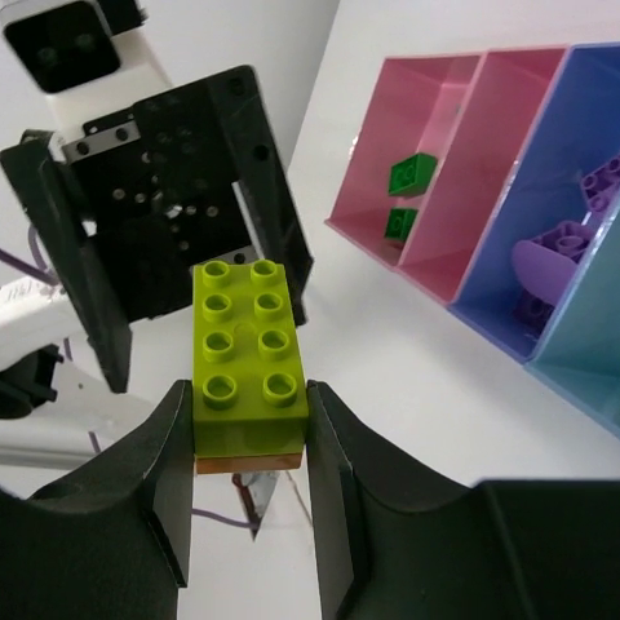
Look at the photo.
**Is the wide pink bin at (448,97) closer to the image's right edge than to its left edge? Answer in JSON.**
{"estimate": "yes"}

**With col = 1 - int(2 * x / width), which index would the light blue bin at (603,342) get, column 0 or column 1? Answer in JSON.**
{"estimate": "column 0"}

